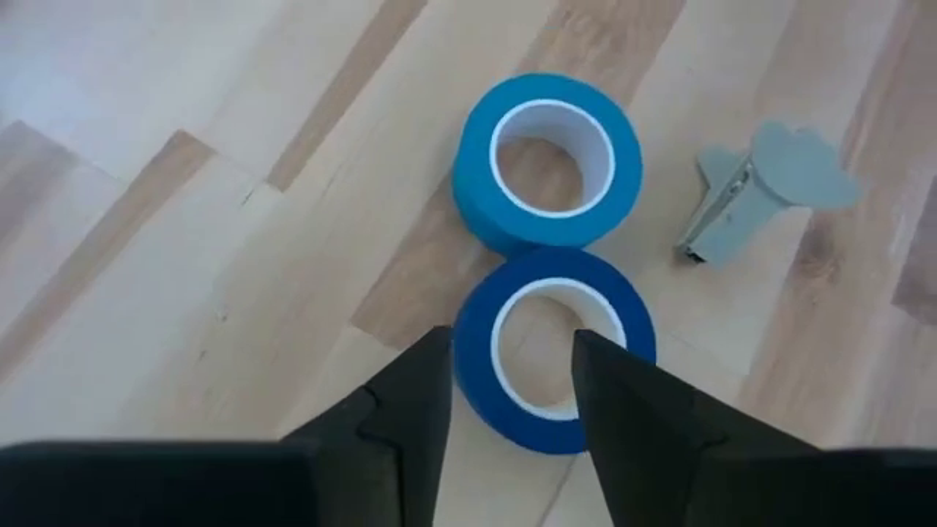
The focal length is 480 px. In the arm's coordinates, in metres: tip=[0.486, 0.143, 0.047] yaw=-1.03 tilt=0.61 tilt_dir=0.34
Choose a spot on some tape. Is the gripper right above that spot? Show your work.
Tape: at (555, 347)
Where the gripper would land: (488, 353)
Gap right in the image ≈ 0.029 m
Gap up in the image ≈ 0.004 m
Image right, in the arm's axes = (cos(yaw), sin(yaw)) = (cos(-1.03), sin(-1.03)) = (0.515, -0.857)
Image up, in the arm's axes = (-sin(yaw), cos(yaw)) = (0.857, 0.515)
Move = gap right · image right + gap up · image up = 0.029 · (0.515, -0.857) + 0.004 · (0.857, 0.515) = (0.018, -0.023) m
Goal = tip + move = (0.486, 0.143) + (0.018, -0.023) = (0.504, 0.120) m
Distance to move = √(0.018² + (-0.023)²) = 0.029 m
Lined up (within 0.02 m)? 0.029 ≥ 0.02, so no
